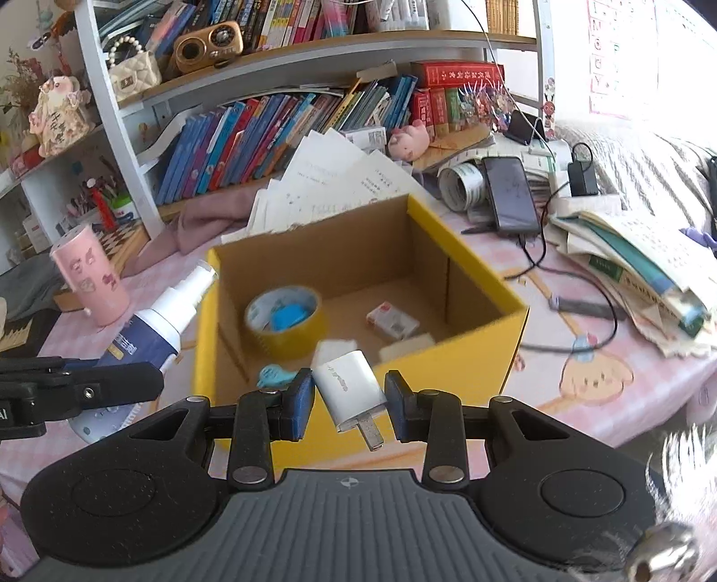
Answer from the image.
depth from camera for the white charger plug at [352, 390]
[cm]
13.1 cm

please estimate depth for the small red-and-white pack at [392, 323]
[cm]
35.9 cm

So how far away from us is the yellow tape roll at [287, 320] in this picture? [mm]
373 mm

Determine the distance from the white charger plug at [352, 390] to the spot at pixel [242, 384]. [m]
0.210 m

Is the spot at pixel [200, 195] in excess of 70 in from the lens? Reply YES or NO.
NO

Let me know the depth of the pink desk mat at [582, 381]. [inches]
10.9 in

